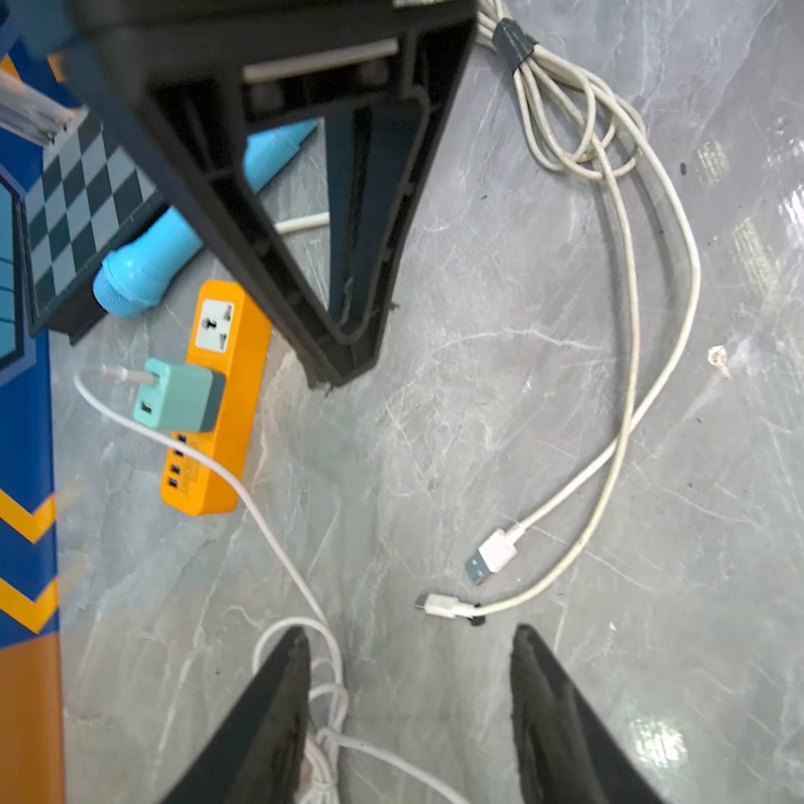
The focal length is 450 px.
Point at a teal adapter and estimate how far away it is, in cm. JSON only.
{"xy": [177, 406], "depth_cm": 28.8}
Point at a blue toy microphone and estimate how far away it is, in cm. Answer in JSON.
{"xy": [137, 272], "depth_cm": 37.2}
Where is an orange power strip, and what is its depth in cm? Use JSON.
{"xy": [231, 330], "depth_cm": 31.9}
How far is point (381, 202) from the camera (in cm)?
10.3
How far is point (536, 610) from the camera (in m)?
0.234
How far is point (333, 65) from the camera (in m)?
0.074
